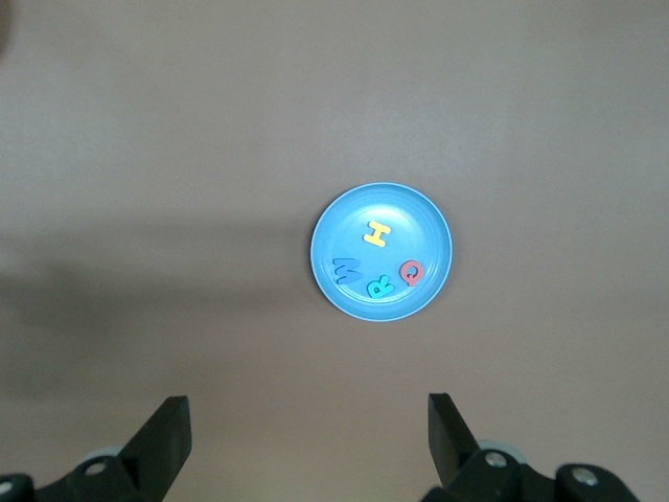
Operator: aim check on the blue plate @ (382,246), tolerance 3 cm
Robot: no
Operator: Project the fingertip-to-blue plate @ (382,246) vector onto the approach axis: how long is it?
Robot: about 41.9 cm
